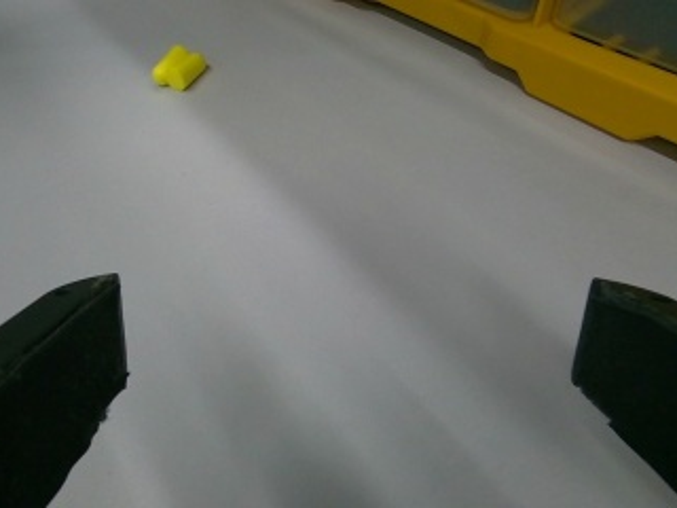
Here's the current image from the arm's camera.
Please tell me whether the spot at pixel (x=612, y=384) or the spot at pixel (x=373, y=267) is farther from the camera. spot at pixel (x=373, y=267)
How far is the spot at pixel (x=675, y=77) from me, looking through this camera, in centimeters? Just the number. 18.3
Need to know the nearer one: the spot at pixel (x=227, y=422) or the spot at pixel (x=529, y=96). spot at pixel (x=227, y=422)
Checking: how far is the spot at pixel (x=635, y=144) from my camera right now, in centimeters? Just the number. 19.4
Straight-line distance, the spot at pixel (x=612, y=384) to the spot at pixel (x=675, y=77), in centimeters? Just the number. 15.4
How far is the spot at pixel (x=561, y=187) from where the picture was taken, in centimeters? Just the number. 18.3
Estimate, in the real 3D scene, the distance from the spot at pixel (x=373, y=267) to the spot at pixel (x=561, y=187). Report lengths in centimeters. Just the number. 8.1
